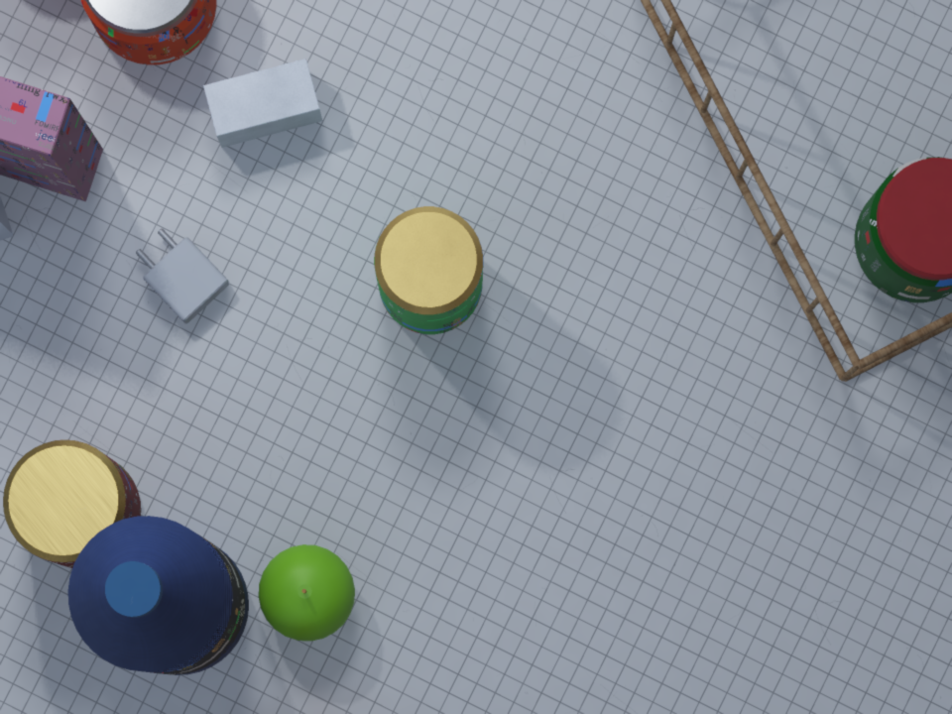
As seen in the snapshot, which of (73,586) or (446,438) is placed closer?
(73,586)

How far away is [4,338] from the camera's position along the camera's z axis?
222.5 cm

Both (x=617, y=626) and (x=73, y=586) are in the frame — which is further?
(x=617, y=626)

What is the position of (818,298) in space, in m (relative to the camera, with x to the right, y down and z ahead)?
(0.210, -0.036, 2.141)

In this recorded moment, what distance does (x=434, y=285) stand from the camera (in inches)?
82.92

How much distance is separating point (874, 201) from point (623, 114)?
0.189 metres

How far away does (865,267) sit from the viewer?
2209 millimetres

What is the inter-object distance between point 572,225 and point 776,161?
0.450 feet

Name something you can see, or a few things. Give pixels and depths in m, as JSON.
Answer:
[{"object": "can", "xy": [429, 270], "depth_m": 2.107}, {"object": "bottle", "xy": [157, 597], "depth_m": 1.898}]

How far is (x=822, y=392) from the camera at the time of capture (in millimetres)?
2223

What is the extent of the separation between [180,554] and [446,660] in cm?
30.2

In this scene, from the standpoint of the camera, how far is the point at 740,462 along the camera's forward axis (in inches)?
87.33

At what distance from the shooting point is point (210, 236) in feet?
7.322

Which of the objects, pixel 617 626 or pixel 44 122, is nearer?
pixel 44 122

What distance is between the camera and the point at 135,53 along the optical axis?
2.199 m

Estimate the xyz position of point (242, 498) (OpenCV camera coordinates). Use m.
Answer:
(-0.148, 0.089, 2.215)

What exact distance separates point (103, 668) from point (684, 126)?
19.89 inches

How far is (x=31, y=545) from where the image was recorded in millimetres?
2102
